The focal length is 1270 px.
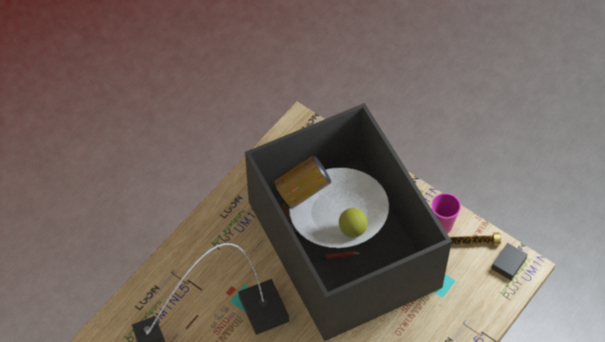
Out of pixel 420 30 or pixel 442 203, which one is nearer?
pixel 442 203

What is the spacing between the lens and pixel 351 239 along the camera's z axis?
9.082 ft

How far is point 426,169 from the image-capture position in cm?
377.3

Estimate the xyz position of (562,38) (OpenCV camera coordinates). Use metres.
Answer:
(0.827, -0.421, 4.031)

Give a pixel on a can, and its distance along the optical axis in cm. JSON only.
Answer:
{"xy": [302, 182], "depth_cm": 275.9}

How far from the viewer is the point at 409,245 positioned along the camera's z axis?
115.48 inches

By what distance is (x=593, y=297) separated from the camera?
3548 mm

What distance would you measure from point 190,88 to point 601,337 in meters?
1.439

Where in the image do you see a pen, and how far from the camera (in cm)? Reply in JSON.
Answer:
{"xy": [339, 255], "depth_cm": 290.9}

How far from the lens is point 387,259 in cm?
291.4

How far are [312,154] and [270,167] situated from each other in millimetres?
111

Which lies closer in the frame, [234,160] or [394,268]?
[394,268]

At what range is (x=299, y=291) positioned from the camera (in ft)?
9.355

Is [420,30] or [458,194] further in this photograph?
[420,30]

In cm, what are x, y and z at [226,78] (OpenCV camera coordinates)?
(-23.7, -28.8, 395.2)

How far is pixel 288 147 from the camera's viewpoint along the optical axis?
286.7 centimetres

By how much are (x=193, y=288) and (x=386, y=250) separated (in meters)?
0.451

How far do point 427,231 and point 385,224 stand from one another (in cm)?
19.0

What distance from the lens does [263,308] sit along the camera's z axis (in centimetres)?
281.5
